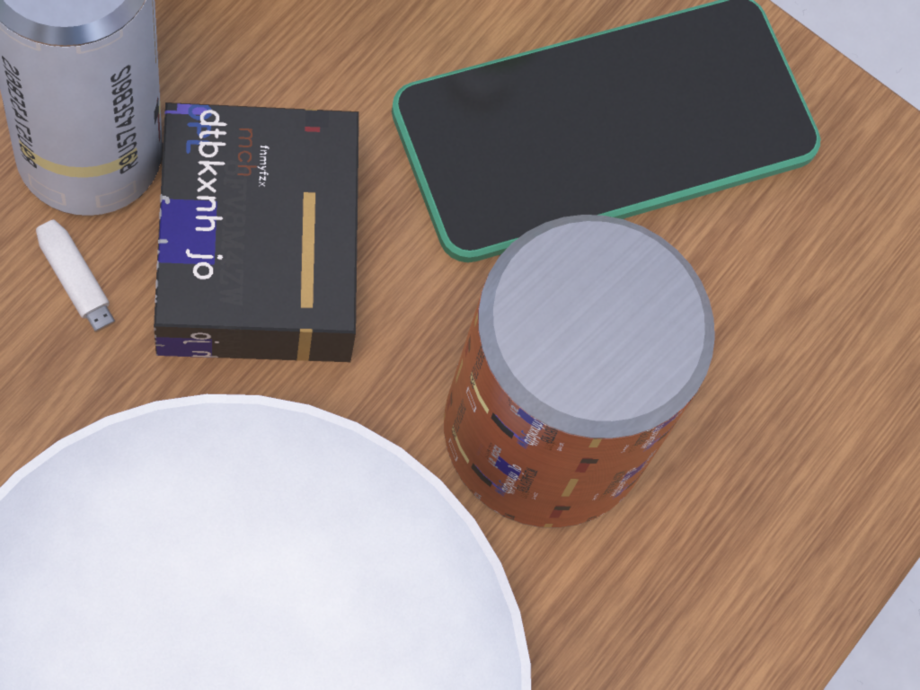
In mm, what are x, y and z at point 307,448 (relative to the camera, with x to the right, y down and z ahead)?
(-51, 35, 677)

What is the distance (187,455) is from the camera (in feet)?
2.224

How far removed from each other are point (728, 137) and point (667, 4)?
6.4 cm

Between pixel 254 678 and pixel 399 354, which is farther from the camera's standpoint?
pixel 399 354

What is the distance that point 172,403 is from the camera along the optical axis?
2.176 feet

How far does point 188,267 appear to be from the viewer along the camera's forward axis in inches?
27.52

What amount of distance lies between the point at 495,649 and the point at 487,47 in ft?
0.800

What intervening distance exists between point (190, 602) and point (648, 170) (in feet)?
0.765

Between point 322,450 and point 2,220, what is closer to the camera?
point 322,450

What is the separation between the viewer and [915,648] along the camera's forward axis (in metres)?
1.640

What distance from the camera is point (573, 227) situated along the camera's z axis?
2.076 ft

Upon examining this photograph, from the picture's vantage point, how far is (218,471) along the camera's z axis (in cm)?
68.2

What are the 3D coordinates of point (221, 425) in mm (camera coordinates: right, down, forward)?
(-79, 27, 673)

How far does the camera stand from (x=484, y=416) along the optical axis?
0.647 meters

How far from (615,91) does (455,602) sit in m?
0.214

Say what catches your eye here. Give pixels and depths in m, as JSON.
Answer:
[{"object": "plug", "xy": [75, 275], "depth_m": 0.719}, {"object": "box", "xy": [257, 234], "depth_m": 0.706}]

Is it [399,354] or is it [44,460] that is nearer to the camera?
[44,460]

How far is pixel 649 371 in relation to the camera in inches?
24.36
